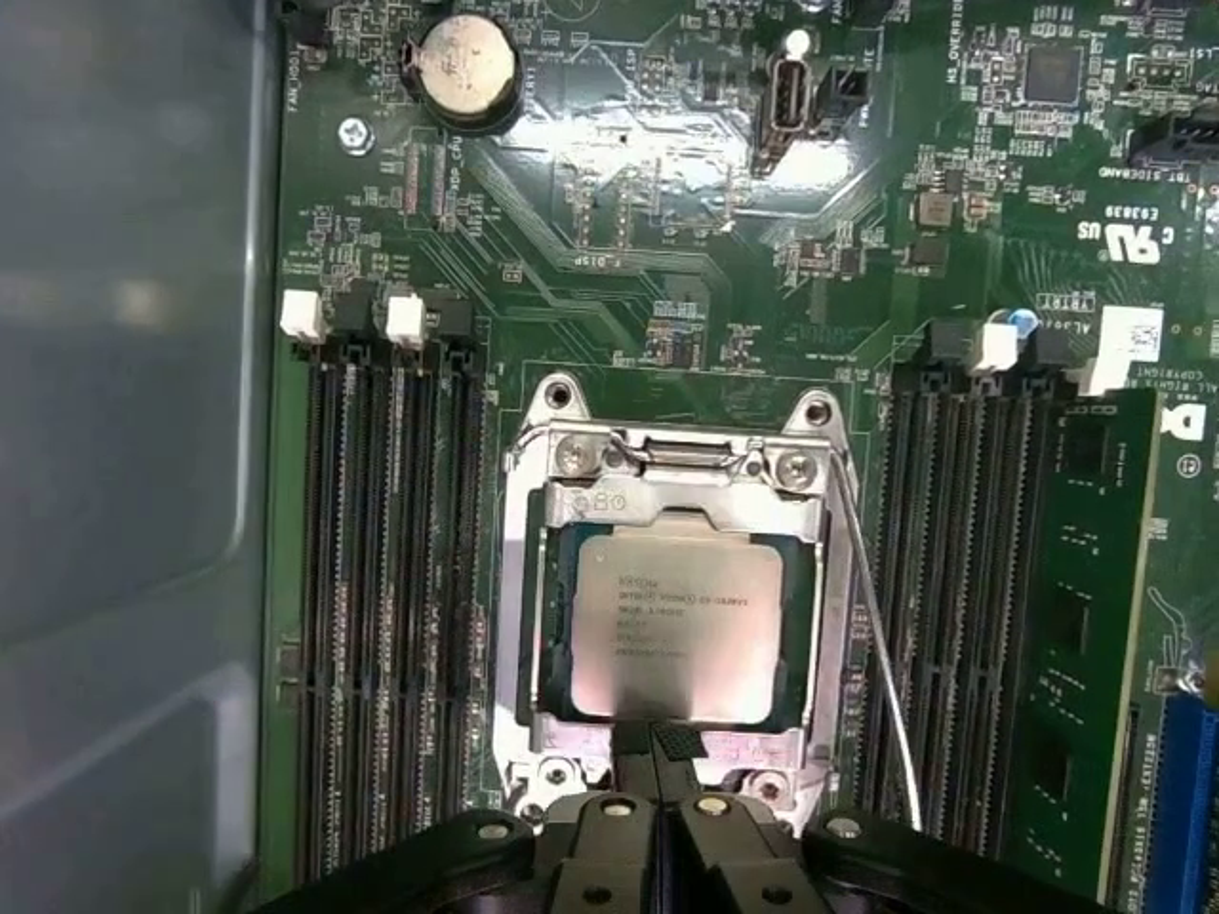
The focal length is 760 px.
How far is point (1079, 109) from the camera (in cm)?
16.1
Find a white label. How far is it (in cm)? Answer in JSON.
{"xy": [1128, 328], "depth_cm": 16.4}
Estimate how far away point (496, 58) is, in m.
0.156
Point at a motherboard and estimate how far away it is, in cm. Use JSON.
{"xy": [667, 286], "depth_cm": 16.5}
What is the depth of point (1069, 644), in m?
0.150
